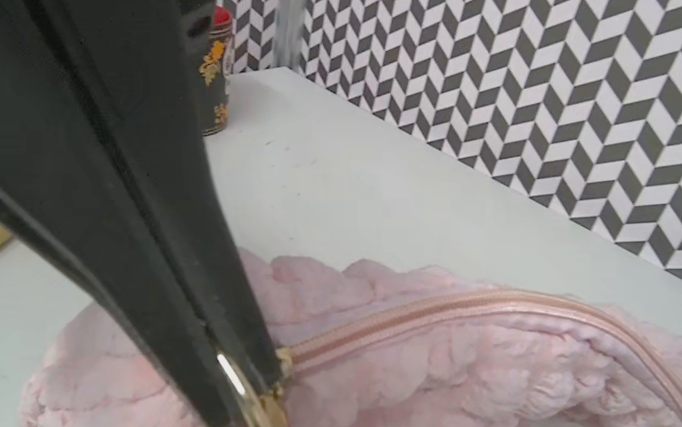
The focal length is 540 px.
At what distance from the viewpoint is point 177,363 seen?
0.284 ft

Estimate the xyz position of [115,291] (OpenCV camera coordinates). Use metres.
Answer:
(-0.035, 0.011, 0.078)

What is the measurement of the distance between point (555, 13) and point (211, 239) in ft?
1.800

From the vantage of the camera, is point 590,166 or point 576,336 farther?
point 590,166

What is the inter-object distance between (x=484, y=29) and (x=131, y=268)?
58.1 cm

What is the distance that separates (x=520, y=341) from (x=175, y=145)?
146mm

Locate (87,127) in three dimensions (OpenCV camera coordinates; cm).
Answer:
(-3.6, -1.1, 7.1)

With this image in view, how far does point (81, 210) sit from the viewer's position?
0.072 m

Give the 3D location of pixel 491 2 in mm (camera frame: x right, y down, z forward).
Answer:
(143, -197, 591)

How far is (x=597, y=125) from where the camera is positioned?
55.5cm

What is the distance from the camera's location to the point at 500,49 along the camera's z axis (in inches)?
23.47

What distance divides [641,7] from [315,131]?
0.321 metres

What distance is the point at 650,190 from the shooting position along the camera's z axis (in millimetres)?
541

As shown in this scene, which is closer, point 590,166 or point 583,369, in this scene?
point 583,369

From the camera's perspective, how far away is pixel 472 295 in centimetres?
18.1

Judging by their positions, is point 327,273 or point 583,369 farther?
point 583,369

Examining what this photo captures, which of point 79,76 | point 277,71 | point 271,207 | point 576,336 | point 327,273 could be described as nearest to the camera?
point 79,76

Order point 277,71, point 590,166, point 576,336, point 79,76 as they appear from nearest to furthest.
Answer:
point 79,76, point 576,336, point 590,166, point 277,71

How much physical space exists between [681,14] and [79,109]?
0.540m

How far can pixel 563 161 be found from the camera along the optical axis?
1.908ft

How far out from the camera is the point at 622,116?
54.2 cm

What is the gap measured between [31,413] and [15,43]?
10.5 centimetres

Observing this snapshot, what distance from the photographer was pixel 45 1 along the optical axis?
0.067 meters
